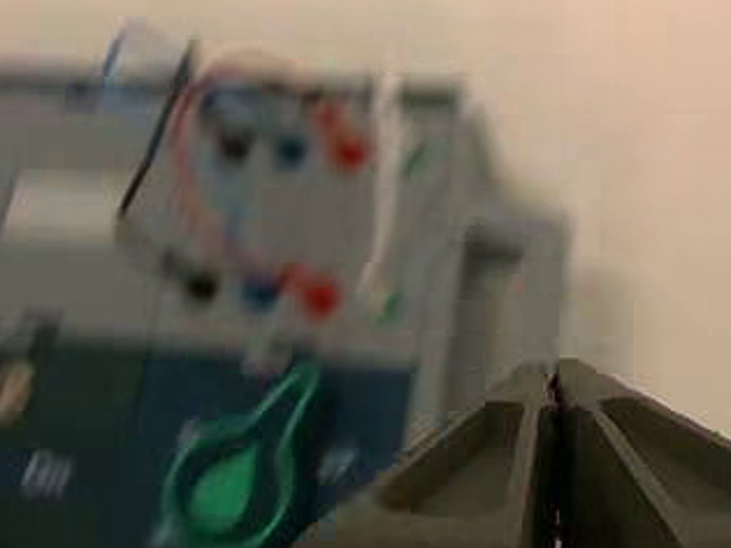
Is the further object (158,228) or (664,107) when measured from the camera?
(664,107)

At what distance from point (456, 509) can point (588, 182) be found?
0.366 meters

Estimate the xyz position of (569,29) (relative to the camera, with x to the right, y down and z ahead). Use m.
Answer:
(0.100, -0.119, 0.466)

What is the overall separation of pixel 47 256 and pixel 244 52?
6.56 inches

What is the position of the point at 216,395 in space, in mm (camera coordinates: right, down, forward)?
(-50, 42, 357)

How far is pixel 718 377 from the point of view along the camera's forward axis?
0.395 m

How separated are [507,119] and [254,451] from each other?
211 mm

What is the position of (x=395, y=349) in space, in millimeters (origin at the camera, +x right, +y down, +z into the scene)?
(12, 26, 345)

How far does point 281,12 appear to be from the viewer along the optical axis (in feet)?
1.676

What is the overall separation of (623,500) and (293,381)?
0.788 ft

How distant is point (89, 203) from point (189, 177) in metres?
0.040

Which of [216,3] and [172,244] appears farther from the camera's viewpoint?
[216,3]

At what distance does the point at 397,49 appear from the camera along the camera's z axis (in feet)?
1.594

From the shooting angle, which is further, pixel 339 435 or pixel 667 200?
pixel 667 200

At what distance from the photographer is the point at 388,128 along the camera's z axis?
0.373m

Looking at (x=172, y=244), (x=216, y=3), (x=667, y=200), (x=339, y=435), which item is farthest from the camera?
(x=216, y=3)

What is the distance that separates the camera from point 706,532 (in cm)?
8.1

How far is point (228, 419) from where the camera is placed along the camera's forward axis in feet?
1.157

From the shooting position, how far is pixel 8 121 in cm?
41.9

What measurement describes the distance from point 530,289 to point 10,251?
0.661ft

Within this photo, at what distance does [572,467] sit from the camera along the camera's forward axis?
121 mm

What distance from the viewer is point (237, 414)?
1.157ft

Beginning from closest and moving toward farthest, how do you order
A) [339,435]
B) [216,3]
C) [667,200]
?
1. [339,435]
2. [667,200]
3. [216,3]
